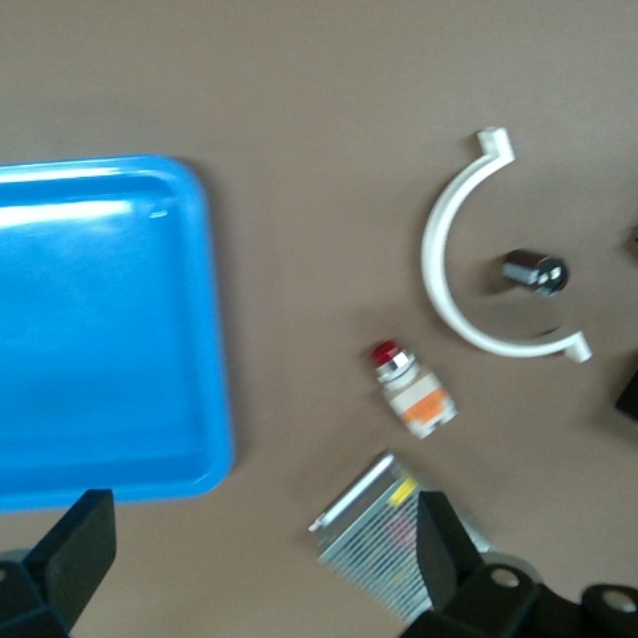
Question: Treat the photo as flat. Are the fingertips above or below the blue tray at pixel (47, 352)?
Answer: below

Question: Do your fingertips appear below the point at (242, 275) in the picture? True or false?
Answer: true

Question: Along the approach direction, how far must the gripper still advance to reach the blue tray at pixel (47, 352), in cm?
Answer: 24.9

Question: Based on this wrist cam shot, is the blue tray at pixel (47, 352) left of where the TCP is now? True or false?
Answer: true

